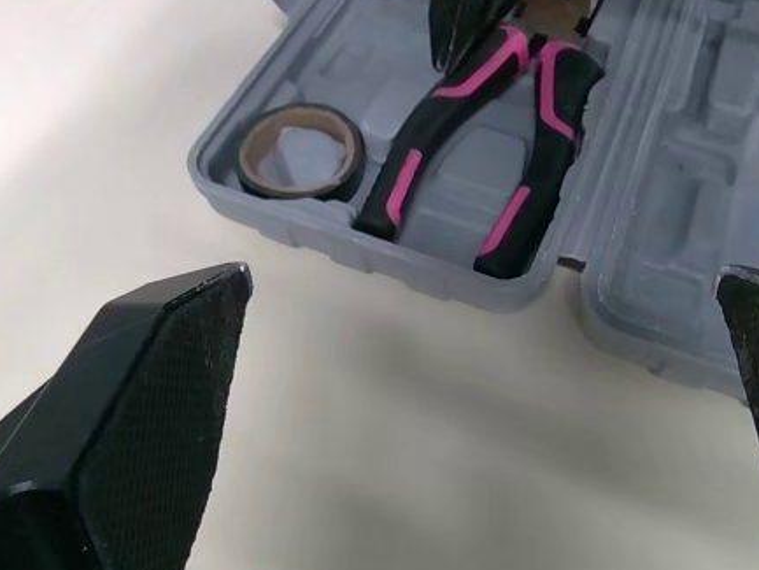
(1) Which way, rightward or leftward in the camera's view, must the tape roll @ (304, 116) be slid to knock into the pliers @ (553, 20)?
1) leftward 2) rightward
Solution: 2
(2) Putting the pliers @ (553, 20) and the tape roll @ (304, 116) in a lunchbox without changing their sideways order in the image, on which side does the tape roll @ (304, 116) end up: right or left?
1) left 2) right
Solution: 1
